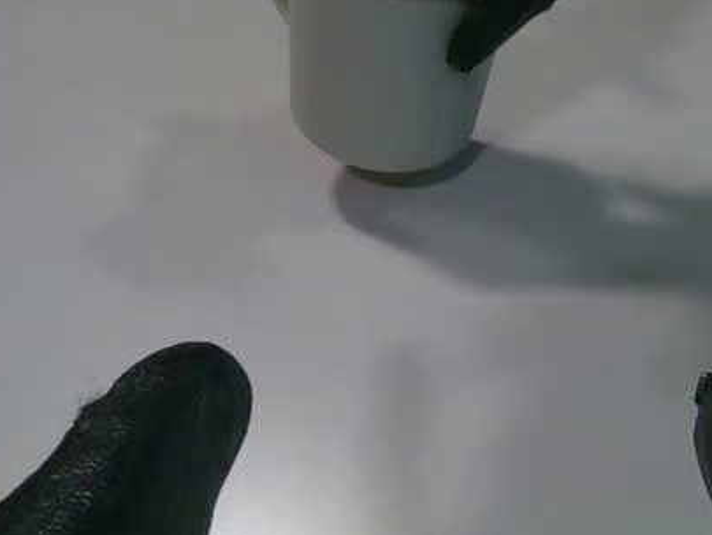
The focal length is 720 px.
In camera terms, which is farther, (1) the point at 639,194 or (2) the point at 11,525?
(1) the point at 639,194

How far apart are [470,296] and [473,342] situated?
0.83 inches

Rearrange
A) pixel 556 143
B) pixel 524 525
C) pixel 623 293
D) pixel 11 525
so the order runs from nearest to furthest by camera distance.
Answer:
pixel 11 525
pixel 524 525
pixel 623 293
pixel 556 143

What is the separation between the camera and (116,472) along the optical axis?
66 millimetres

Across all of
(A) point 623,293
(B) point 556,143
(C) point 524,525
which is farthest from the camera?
(B) point 556,143

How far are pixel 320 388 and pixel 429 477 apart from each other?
52 millimetres

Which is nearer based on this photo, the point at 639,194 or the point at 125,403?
the point at 125,403

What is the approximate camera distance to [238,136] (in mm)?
344

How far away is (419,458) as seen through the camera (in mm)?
239

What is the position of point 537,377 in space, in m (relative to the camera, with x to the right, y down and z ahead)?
(0.065, 0.040, 0.253)

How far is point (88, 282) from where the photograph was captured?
0.290 meters

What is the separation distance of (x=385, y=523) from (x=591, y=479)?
2.74 inches

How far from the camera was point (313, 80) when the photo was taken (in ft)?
0.894

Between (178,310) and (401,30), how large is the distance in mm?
132

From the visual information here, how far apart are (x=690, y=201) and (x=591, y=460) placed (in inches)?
5.47

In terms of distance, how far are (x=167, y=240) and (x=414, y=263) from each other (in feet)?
0.336

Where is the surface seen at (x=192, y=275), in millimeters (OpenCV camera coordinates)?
(-65, 4, 291)

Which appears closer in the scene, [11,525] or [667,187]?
[11,525]

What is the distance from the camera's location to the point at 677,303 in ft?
0.894

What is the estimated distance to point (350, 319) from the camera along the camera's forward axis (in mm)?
275

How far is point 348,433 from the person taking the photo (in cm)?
24.6

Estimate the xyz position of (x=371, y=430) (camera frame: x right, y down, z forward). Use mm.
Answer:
(5, 57, 246)

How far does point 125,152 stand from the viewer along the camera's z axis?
13.47 inches
